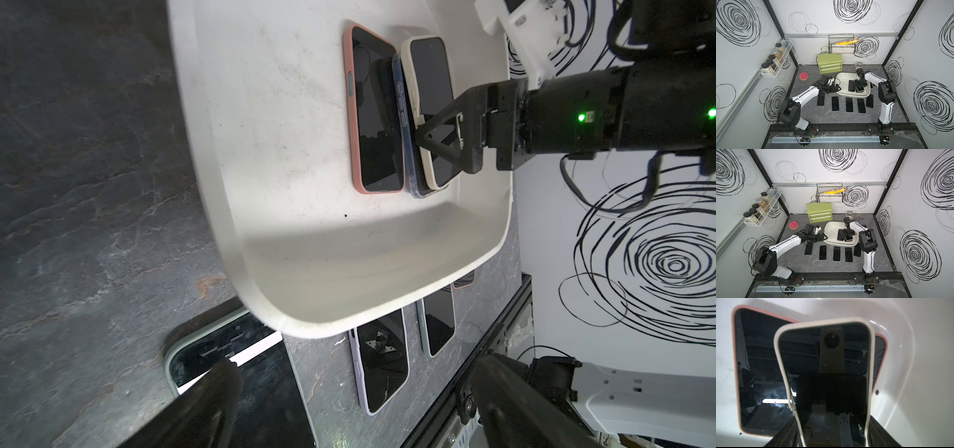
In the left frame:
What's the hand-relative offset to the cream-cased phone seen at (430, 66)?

right: 8.4 centimetres / up: 11.1 centimetres / forward: 26.5 centimetres

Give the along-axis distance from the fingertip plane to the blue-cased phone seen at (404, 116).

about 23.5 centimetres

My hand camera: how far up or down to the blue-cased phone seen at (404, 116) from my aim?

up: 6.5 centimetres

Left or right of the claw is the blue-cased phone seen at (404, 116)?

right

